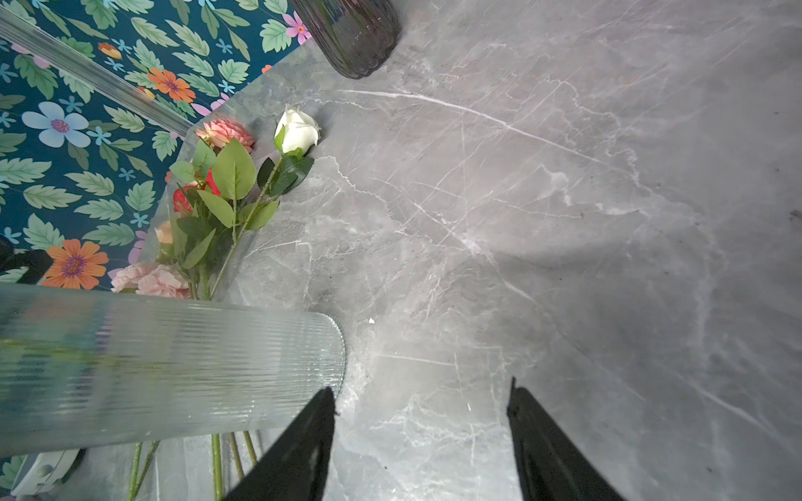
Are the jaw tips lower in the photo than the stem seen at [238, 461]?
No.
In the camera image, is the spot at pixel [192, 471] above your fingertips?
No.
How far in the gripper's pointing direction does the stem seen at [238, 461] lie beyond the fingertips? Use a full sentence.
The along-axis distance from the fingertips to the stem seen at [238, 461] works out to 8.6 cm.
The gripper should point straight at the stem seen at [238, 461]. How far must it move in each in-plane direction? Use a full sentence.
Aiming the tool tip at the stem seen at [238, 461] without moving forward requires 16.6 cm left and 19.9 cm down.
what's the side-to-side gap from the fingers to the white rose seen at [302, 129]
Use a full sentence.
I need to move sideways to line up with the white rose seen at [302, 129], and the move is 14.0 cm left.
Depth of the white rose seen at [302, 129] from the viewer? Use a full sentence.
The white rose seen at [302, 129] appears at a camera distance of 34.5 cm.
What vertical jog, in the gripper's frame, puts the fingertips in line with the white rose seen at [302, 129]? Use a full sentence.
Relative to where the jaws point in the wrist view, the white rose seen at [302, 129] is 4.8 cm up.
